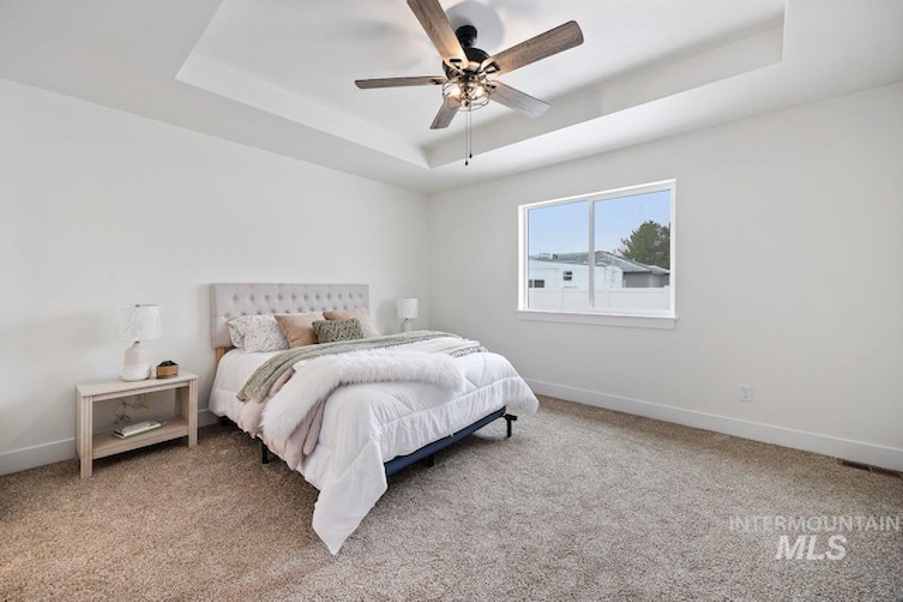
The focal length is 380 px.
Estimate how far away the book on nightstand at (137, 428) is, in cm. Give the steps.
Opposite edges: (114, 435), (161, 422)
Actual size ≈ 33.9 cm
Apparent size = √((161 − 114)² + (435 − 422)²) = 49 px
Depth = focal length × actual size / apparent size = 380 × 33.9 / 49 = 262.9 cm
